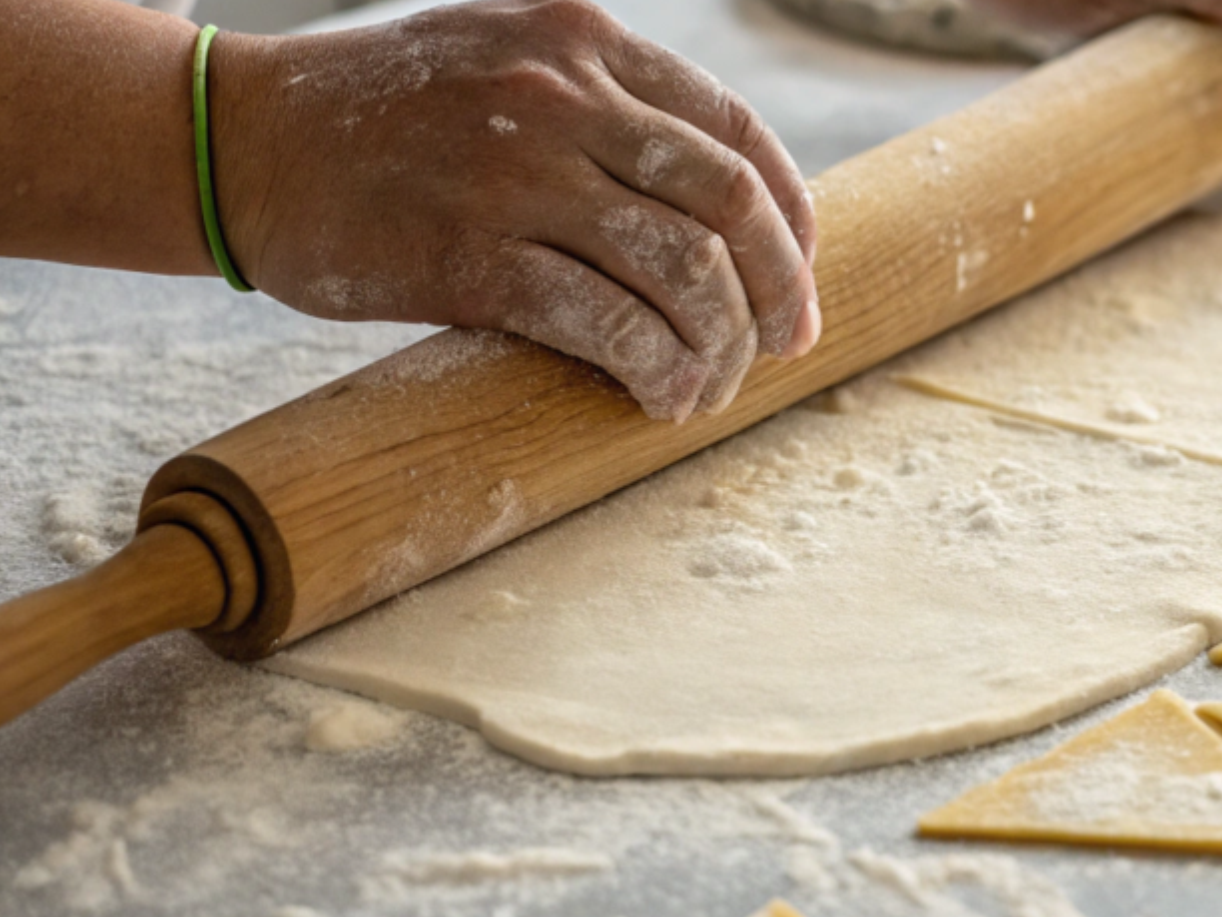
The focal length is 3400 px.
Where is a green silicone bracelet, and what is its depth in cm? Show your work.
Location: (208, 164)
Edge pixels: (196, 34), (230, 286)
Span in pixels = √((230 - 196)² + (286 - 34)²) = 254 px
Actual span ≈ 5.9 cm
Depth = focal length · actual span / span in pixels = 3400 · 5.9 / 254 = 79.0 cm
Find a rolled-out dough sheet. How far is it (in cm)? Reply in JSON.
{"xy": [835, 600], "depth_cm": 82.4}
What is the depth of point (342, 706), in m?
0.786
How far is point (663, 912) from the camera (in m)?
0.724
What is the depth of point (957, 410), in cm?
91.6
